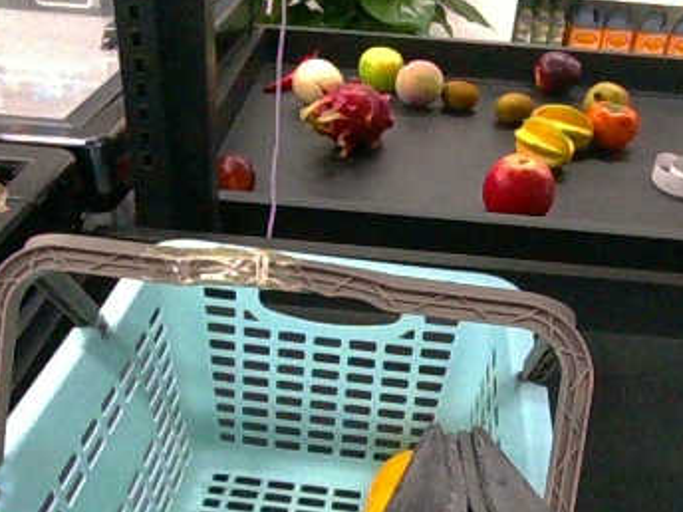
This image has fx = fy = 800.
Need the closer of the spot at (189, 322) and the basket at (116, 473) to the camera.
basket at (116, 473)

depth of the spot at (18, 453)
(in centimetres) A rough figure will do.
40

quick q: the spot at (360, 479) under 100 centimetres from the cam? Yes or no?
Yes.

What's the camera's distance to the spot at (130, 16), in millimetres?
769

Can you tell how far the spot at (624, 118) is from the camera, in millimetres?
1279

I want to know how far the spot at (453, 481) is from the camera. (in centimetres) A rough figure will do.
8

